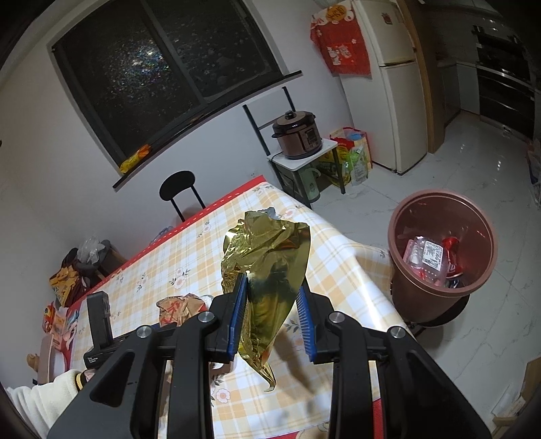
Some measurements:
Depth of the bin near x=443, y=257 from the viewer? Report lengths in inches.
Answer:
13.4
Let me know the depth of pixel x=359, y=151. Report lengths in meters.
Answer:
1.374
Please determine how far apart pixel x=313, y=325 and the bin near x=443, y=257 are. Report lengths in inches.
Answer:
18.1
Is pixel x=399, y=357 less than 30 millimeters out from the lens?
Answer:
no
